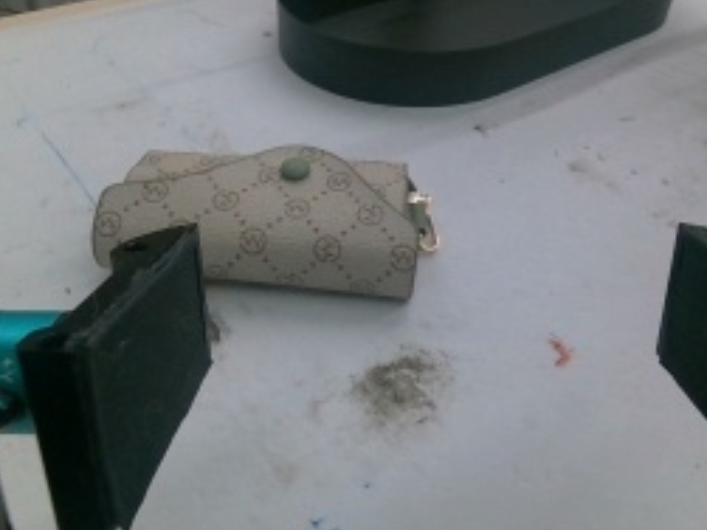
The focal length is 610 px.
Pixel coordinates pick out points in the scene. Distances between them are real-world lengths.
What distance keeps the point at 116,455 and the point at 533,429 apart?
0.438 ft

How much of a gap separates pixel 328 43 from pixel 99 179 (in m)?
0.126

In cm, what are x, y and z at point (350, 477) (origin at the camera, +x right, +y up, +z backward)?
(-0.1, -5.8, -16.7)

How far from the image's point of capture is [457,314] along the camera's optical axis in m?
0.210

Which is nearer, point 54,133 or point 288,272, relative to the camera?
point 288,272

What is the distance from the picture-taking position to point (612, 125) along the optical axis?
304 mm

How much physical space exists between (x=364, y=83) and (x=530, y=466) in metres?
0.207

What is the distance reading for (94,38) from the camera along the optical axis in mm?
365

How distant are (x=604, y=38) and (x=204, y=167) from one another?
26.2cm

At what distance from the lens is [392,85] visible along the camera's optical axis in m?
0.303

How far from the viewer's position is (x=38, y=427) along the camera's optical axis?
0.072 meters

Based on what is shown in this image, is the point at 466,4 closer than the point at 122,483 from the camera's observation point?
No

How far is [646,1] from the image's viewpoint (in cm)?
36.3

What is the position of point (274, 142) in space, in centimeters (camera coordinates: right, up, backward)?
(-3.6, 5.7, -28.6)

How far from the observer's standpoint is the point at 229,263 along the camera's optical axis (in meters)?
0.206

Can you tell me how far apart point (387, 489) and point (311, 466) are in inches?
0.85

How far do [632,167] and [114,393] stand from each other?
0.863ft

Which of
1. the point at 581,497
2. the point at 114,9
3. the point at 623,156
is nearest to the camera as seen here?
the point at 581,497

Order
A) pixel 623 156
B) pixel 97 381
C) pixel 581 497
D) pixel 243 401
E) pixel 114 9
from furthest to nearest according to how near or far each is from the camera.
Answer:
pixel 114 9 > pixel 623 156 > pixel 243 401 > pixel 581 497 > pixel 97 381

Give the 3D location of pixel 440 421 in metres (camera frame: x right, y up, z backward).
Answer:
(0.026, -0.046, -0.179)

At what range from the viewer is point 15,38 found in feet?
1.189

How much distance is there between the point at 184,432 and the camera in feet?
0.579

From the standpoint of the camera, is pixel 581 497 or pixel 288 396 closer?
pixel 581 497
